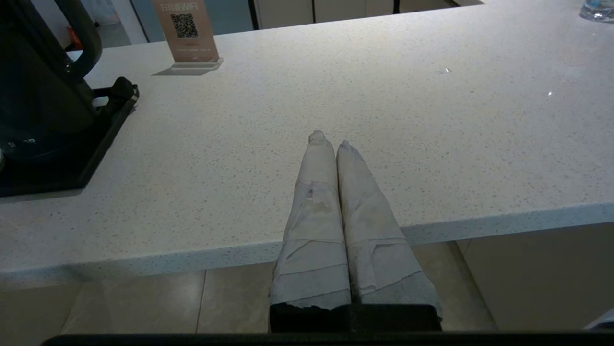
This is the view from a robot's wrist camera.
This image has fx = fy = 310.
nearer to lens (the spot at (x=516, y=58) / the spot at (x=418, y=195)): the spot at (x=418, y=195)
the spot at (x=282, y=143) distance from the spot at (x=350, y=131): 9.4 centimeters
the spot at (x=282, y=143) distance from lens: 41.8 centimeters
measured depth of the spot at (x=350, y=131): 42.3 centimeters
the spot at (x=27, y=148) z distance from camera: 40.9 centimeters
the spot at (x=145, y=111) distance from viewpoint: 51.2 centimeters
